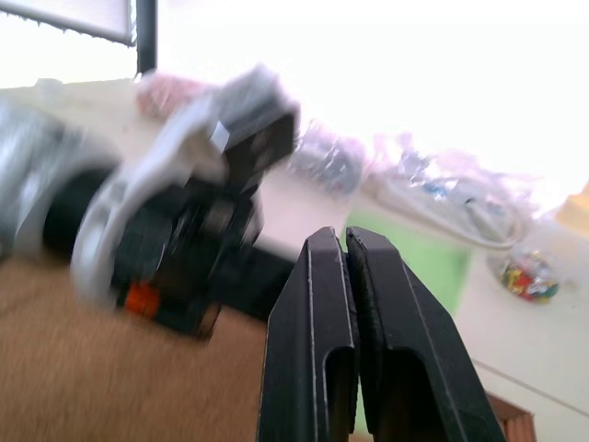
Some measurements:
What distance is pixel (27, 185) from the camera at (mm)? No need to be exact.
approximately 123 mm
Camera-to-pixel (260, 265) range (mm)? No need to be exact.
approximately 128 mm
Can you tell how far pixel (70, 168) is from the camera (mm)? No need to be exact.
approximately 129 mm
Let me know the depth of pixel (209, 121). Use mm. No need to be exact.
approximately 133 mm
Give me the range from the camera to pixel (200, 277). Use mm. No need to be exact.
approximately 125 mm
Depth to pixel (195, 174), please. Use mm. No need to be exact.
approximately 142 mm
